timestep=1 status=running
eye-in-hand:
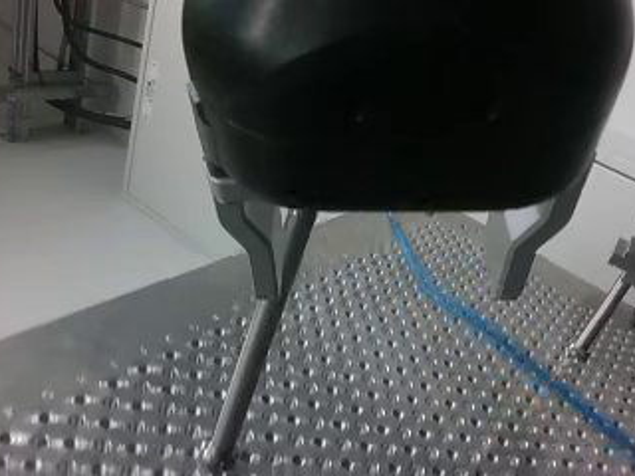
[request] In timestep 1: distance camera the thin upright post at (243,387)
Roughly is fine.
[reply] Roughly 280 millimetres.
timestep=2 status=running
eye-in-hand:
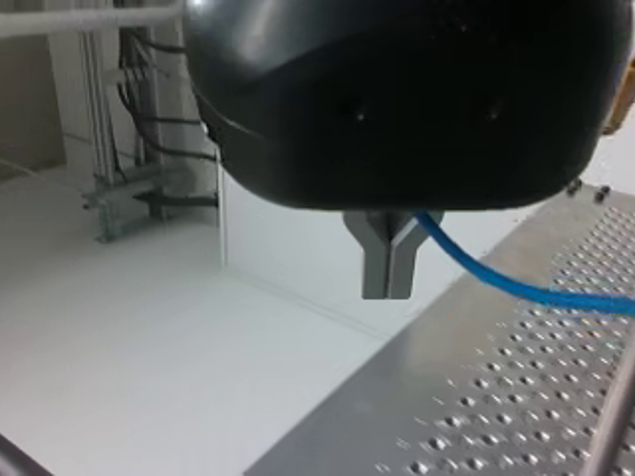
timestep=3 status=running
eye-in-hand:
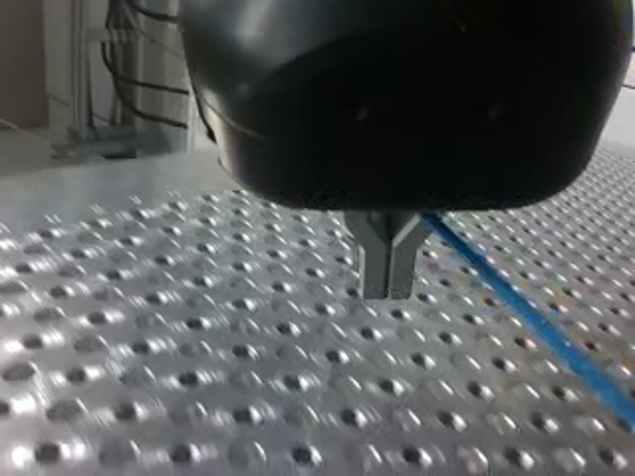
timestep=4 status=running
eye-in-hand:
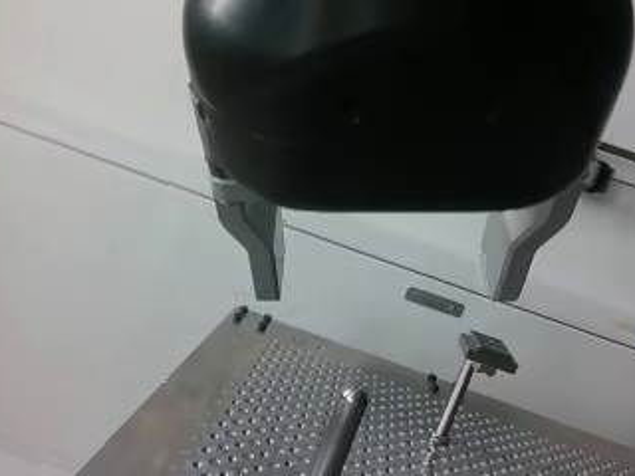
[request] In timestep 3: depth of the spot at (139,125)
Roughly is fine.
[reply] Maybe 2051 millimetres.
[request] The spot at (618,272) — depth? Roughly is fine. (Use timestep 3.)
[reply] The spot at (618,272) sits about 288 millimetres away.
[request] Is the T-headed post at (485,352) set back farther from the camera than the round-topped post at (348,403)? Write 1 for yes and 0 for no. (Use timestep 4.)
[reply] 1
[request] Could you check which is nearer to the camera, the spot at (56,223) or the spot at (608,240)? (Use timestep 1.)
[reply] The spot at (608,240) is in front.
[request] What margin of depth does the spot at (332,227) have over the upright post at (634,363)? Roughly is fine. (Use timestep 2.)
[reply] I'd say 1284 millimetres.
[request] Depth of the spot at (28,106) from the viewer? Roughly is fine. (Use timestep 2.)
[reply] The spot at (28,106) sits about 2339 millimetres away.
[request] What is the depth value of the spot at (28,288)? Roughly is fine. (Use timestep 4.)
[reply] I'd estimate 1277 millimetres.
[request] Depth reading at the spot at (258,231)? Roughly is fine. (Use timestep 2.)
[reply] 1666 millimetres from the camera.
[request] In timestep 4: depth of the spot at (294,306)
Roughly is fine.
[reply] I'd estimate 1185 millimetres.
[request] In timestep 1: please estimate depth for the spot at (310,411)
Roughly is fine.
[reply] I'd estimate 356 millimetres.
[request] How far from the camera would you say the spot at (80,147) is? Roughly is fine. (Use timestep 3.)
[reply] About 1889 millimetres from the camera.
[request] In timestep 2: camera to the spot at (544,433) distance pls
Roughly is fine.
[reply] About 305 millimetres from the camera.
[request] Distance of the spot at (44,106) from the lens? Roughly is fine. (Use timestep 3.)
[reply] Estimated at 2506 millimetres.
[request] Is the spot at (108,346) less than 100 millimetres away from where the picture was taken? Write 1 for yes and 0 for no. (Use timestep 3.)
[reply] 0
